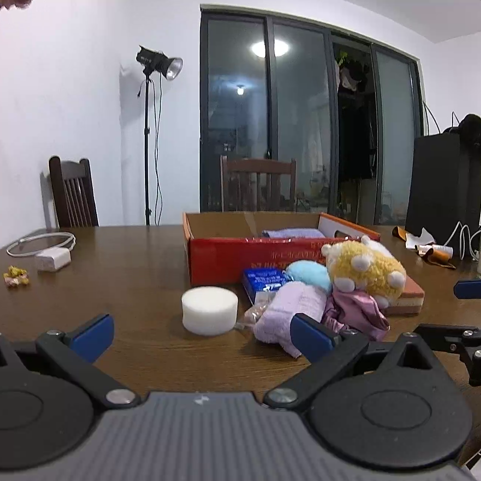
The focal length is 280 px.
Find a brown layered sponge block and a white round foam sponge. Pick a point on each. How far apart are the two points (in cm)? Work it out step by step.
Brown layered sponge block: pixel (408, 293), depth ≈ 28.6 cm
White round foam sponge: pixel (210, 306), depth ≈ 27.9 cm
Offset across the image ≈ 26.0 cm
Depth offset = 28.6 - 27.9 = 0.7 cm
Total distance = sqrt(offset across the image^2 + depth offset^2) = sqrt(26.0^2 + 0.7^2) = 26.0 cm
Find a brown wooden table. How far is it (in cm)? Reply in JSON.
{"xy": [129, 267], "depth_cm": 46.9}
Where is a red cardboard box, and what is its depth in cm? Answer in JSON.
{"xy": [241, 255], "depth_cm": 38.3}
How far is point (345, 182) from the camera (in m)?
2.886
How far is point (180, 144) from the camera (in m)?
1.955
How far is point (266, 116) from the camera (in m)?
2.052
